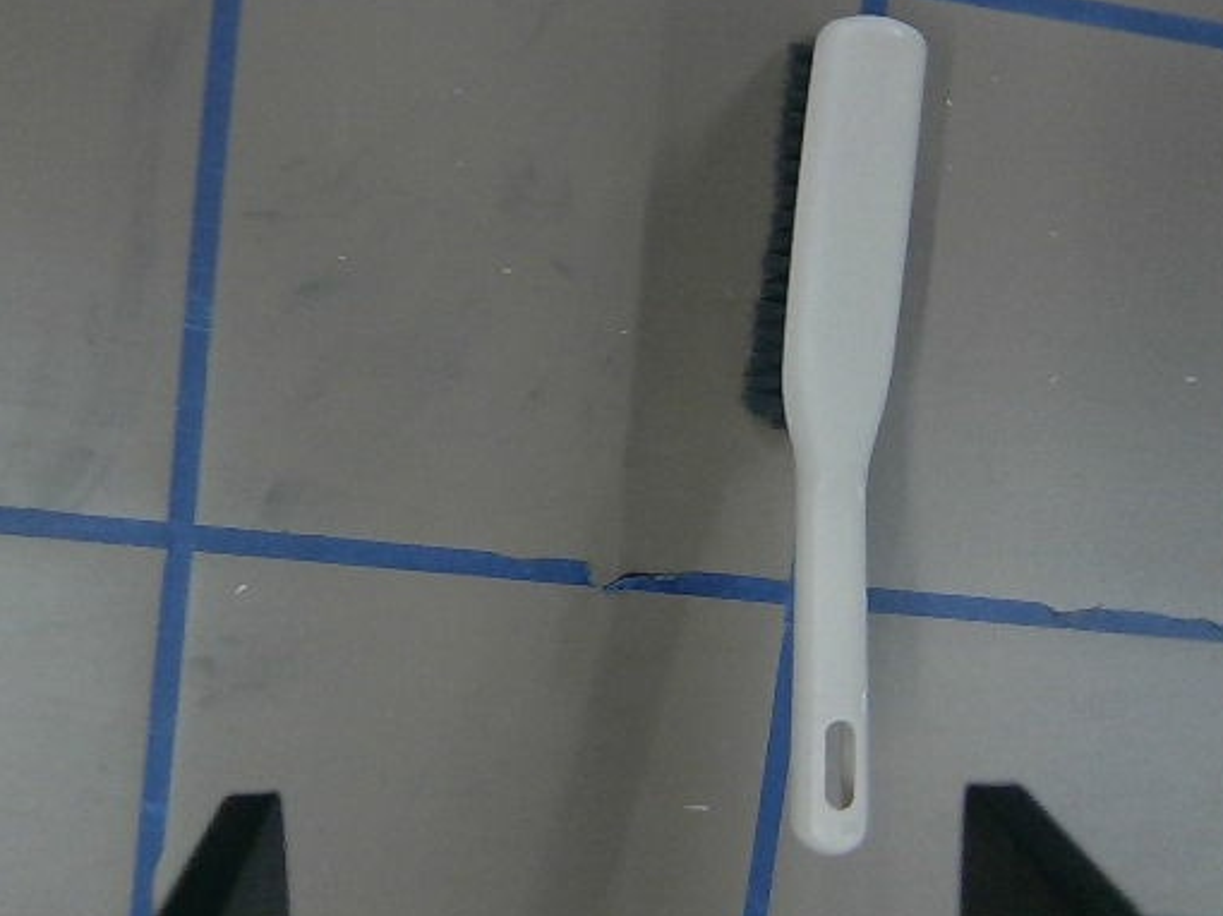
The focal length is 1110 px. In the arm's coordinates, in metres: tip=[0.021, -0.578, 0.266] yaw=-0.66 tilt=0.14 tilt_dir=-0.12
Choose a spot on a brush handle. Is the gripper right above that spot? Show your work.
Brush handle: pixel (869, 61)
Going straight down, the gripper lands at: (488, 549)
Offset right in the picture ≈ 0.125 m
Offset up in the picture ≈ 0.168 m
Picture right, in the arm's axes = (cos(yaw), sin(yaw)) = (cos(-0.66), sin(-0.66)) = (0.790, -0.613)
Picture up, in the arm's axes = (-sin(yaw), cos(yaw)) = (0.613, 0.790)
Move = offset right * picture right + offset up * picture up = 0.125 * (0.790, -0.613) + 0.168 * (0.613, 0.790) = (0.202, 0.056) m
Goal = tip + move = (0.021, -0.578) + (0.202, 0.056) = (0.223, -0.522) m
Distance to move = sqrt(0.202^2 + 0.056^2) = 0.210 m
Lined up (within 0.02 m)? 0.210 >= 0.02, so no
